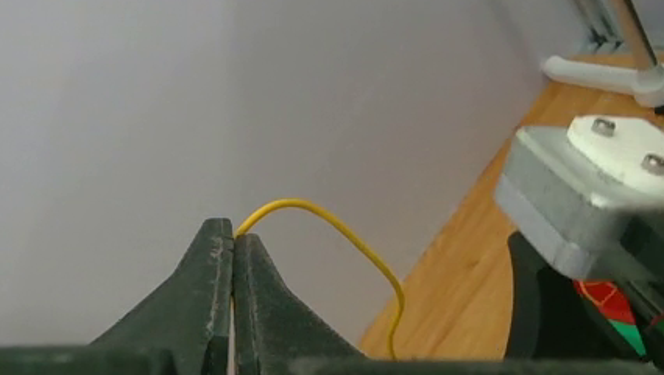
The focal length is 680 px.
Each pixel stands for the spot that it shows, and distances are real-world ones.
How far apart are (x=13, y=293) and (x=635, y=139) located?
0.646m

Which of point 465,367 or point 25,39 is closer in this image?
point 465,367

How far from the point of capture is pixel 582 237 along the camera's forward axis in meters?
0.170

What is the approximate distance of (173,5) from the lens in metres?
0.727

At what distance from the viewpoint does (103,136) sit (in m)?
0.702

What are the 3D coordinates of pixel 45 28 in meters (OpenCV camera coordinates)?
(-0.293, -0.163, 0.651)

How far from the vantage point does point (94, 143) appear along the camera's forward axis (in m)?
0.697

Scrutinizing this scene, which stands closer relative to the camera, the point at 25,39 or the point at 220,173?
the point at 25,39

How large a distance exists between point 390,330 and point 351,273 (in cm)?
9.1

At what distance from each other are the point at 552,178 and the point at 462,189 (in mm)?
850

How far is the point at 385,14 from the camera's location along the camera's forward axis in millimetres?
895

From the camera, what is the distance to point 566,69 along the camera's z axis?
1.048 m

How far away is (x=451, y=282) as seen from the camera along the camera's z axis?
92.3 centimetres

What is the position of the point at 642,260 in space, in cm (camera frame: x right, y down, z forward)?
(6.9, 1.6, 16.4)

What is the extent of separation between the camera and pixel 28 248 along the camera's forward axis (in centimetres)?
67.3

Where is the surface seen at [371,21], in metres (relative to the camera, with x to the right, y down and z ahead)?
(0.049, -0.218, 0.884)

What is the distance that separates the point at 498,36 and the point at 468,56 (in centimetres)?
6.6

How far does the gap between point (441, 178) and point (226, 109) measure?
356 millimetres

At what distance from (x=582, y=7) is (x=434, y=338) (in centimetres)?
57.9

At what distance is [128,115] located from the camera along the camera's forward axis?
0.715 m

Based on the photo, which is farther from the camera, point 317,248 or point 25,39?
point 317,248

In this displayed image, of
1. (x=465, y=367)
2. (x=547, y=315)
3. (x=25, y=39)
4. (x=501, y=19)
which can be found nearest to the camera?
(x=465, y=367)

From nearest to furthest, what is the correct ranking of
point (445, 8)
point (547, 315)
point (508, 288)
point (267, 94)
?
point (547, 315)
point (267, 94)
point (508, 288)
point (445, 8)
